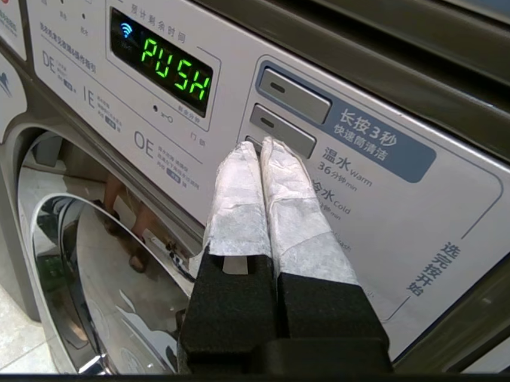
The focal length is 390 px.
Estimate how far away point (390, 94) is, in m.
0.122
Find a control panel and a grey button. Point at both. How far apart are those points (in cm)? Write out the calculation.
Control panel: at (320, 149), depth ≈ 14.3 cm
Grey button: at (281, 129), depth ≈ 14.4 cm
Difference across the image ≈ 1.6 cm
Depth difference = 14.4 − 14.3 = 0.1 cm
Straight-line distance = √(difference across the image² + depth difference²) = √(1.6² + 0.1²) = 1.6 cm
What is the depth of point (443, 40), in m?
0.107
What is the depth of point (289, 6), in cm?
12.9
